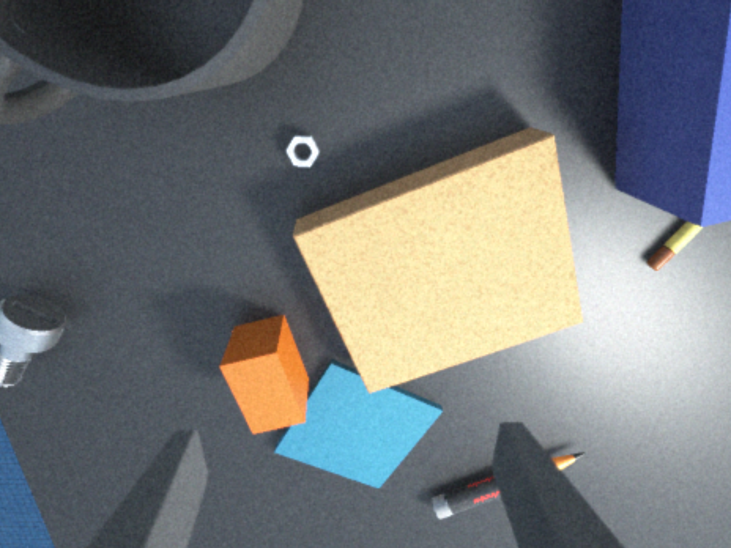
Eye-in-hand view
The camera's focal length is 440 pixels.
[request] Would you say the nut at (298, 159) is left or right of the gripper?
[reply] Left.
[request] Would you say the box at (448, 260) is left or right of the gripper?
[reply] Right.
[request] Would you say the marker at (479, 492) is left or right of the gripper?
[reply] Right.
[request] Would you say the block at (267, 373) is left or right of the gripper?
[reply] Left.
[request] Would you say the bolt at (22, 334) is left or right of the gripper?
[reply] Left.
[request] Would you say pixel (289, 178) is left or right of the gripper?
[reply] Left.
